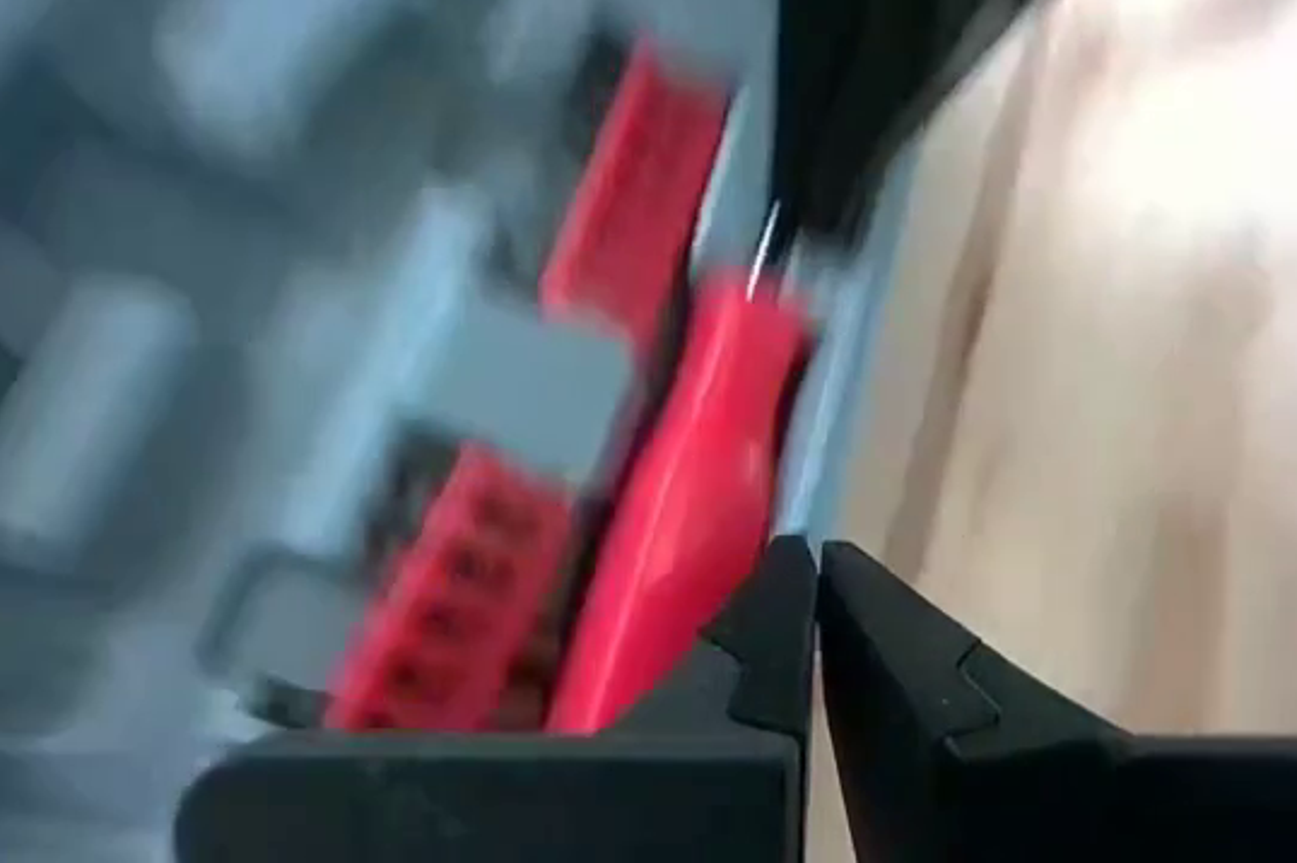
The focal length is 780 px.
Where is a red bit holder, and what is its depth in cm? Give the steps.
Location: (449, 625)
Opposite edges: (393, 580), (521, 643)
Size in the image = sqrt((521 - 393)**2 + (643 - 580)**2) = 143 px
True size ~ 1.8 cm
Distance from the camera = focal length * true size / size in the image = 780 * 1.8 / 143 = 9.8 cm
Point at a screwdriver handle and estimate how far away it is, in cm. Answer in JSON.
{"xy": [685, 541], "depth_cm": 11.1}
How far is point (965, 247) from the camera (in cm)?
16.9
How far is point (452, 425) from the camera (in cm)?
11.1
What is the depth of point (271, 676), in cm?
10.6
